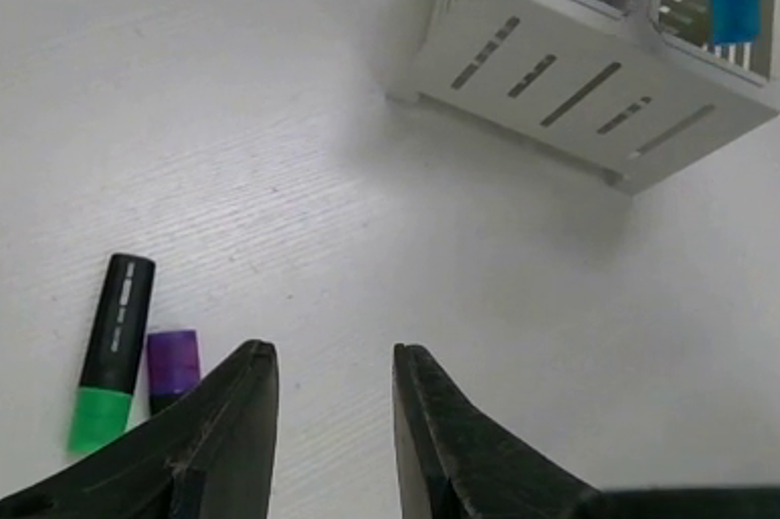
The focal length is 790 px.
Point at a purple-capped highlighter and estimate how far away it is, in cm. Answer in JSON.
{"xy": [170, 350], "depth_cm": 40.2}
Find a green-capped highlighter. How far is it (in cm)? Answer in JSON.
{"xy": [108, 380], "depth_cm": 38.9}
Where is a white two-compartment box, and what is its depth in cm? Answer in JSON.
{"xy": [611, 77], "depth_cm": 43.0}
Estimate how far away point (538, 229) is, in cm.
51.1
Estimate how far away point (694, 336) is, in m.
0.53
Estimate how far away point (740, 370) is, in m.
0.53
